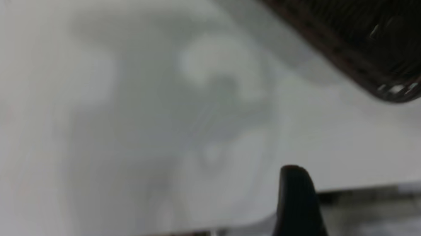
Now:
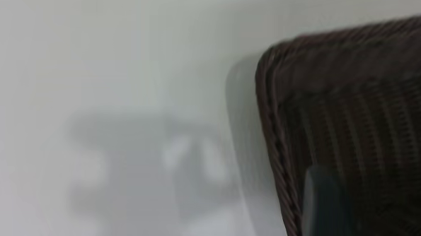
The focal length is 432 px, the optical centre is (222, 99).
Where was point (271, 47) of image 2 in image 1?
out of view
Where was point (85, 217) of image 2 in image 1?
out of view
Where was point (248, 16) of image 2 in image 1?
out of view
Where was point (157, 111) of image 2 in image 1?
out of view
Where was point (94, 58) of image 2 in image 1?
out of view
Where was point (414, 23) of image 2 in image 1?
out of view
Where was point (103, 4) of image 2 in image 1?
out of view
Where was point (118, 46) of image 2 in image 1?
out of view
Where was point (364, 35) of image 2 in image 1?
out of view
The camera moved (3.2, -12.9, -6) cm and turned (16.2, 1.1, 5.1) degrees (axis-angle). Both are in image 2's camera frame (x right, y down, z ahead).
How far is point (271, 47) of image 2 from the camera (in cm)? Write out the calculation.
Same point in image 1: out of view, so can't triangulate
Estimated depth ≈ 35.9 cm
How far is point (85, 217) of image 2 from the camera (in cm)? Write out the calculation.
Same point in image 1: out of view, so can't triangulate
Estimated depth ≈ 41.6 cm
